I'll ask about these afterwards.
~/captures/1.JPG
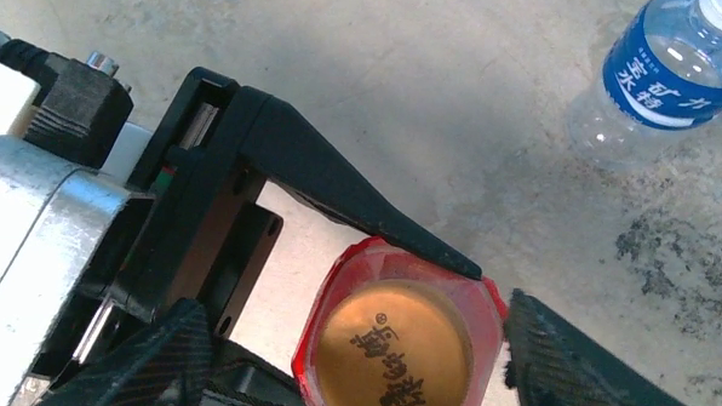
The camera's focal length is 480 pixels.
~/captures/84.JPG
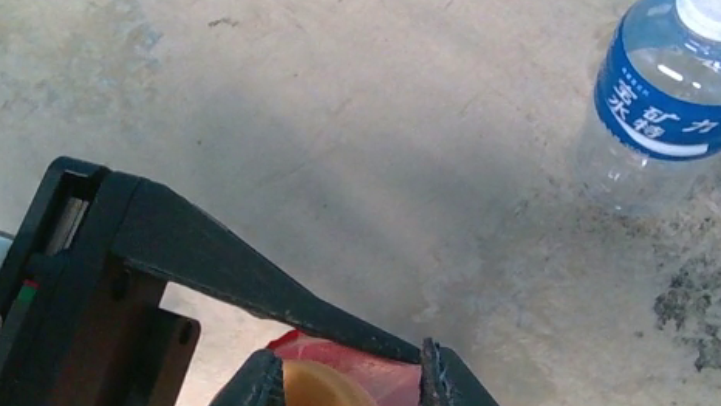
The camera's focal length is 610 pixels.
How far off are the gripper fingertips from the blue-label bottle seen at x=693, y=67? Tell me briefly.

About 19.4 cm straight-line.

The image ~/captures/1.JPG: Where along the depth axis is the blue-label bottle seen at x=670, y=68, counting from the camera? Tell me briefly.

Somewhere near 22.0 cm.

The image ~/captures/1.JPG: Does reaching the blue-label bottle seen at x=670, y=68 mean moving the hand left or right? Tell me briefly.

Easy: right.

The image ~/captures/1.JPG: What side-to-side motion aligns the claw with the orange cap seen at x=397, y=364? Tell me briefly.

Looks like 0.8 cm right.

